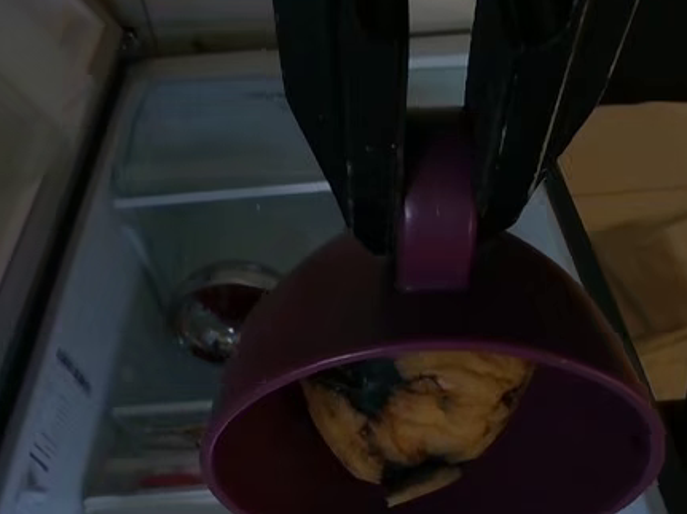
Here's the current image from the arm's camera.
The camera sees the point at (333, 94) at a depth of 76 millimeters.
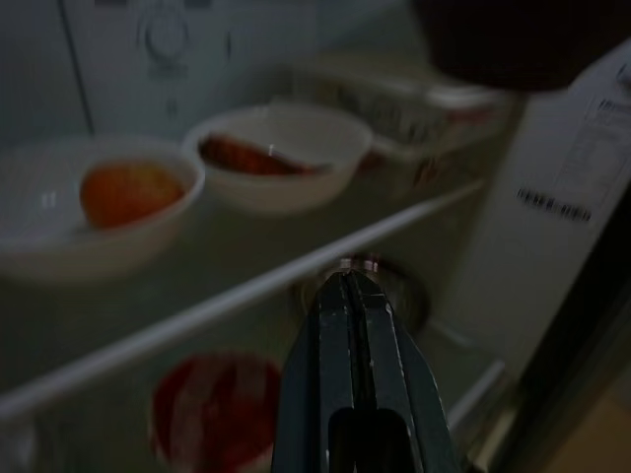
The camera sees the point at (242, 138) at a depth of 347 millimeters.
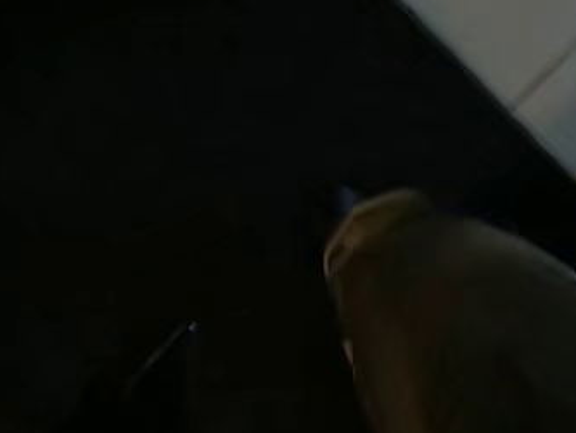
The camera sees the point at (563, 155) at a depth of 546 millimeters.
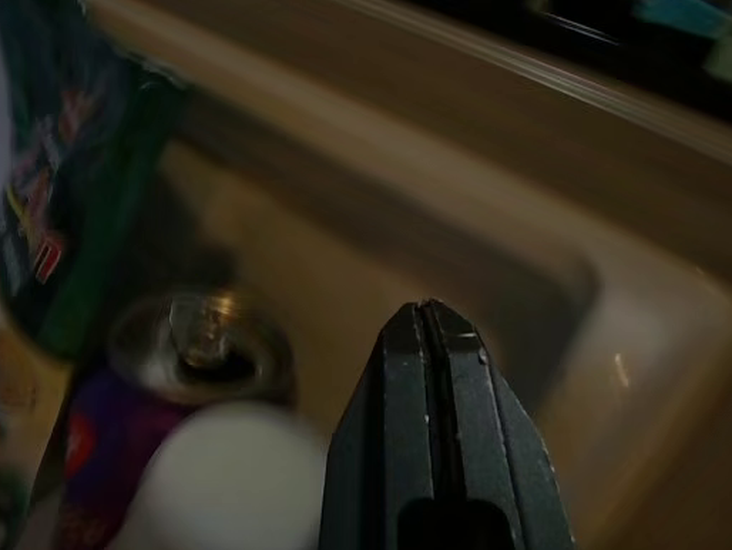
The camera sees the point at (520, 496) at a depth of 67 millimeters.
